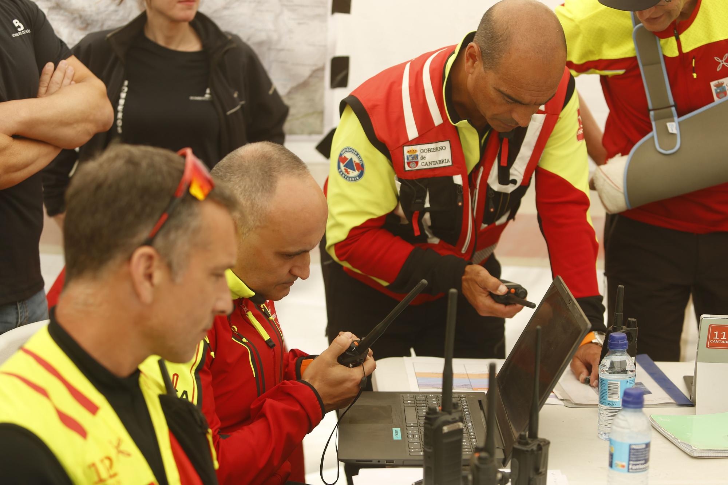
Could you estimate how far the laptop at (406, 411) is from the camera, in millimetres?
Roughly 1890 mm from the viewpoint.
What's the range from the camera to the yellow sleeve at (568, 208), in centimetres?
Somewhere near 226.5 cm.
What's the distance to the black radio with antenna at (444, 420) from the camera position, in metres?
Approximately 1.437 m.
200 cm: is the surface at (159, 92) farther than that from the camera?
yep
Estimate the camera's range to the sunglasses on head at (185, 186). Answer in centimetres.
Estimated at 139.4 cm.
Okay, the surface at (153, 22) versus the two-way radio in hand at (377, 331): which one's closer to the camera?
That's the two-way radio in hand at (377, 331).
